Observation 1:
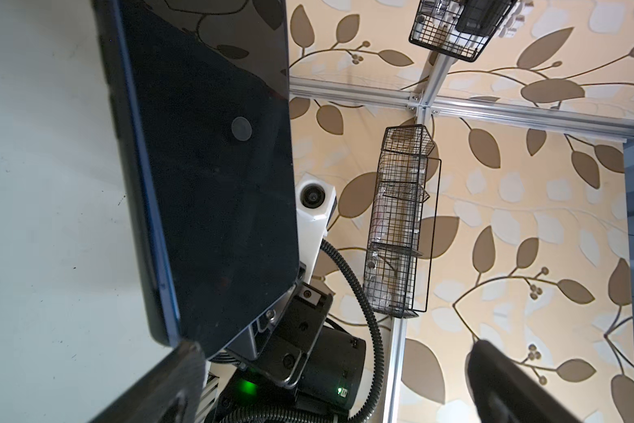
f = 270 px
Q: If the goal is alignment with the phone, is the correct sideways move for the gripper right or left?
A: left
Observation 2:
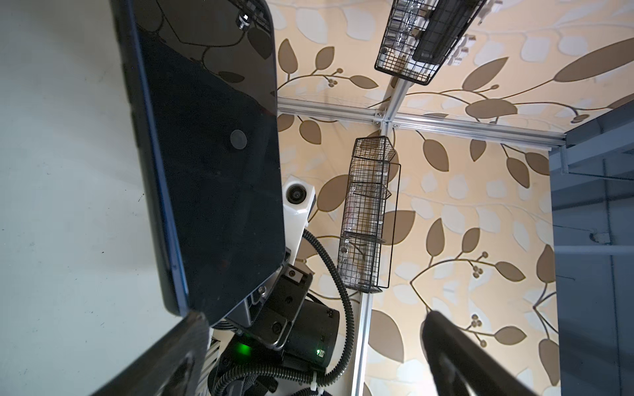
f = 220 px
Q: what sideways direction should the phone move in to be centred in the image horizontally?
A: right
